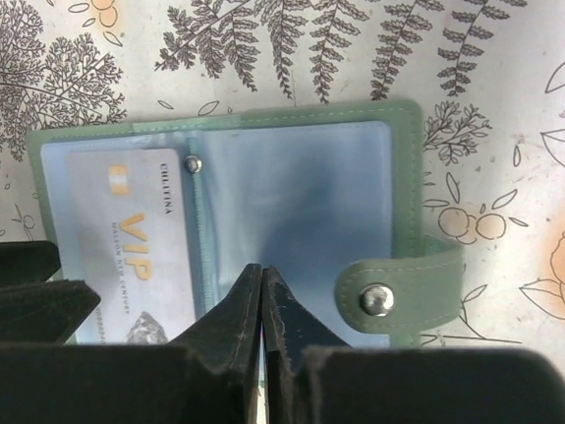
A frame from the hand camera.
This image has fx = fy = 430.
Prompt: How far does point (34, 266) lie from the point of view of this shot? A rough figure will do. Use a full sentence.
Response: Relative to the camera, point (34, 266) sits at a depth of 183 millimetres.

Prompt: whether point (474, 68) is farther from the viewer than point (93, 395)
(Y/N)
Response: Y

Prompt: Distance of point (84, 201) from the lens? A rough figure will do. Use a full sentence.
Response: Point (84, 201) lies at roughly 170 millimetres from the camera.

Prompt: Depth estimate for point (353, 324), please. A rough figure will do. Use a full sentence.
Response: Point (353, 324) has a depth from the camera of 141 millimetres.

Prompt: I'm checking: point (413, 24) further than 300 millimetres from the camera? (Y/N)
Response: N

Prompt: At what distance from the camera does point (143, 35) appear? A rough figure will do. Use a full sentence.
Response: The depth of point (143, 35) is 156 millimetres.

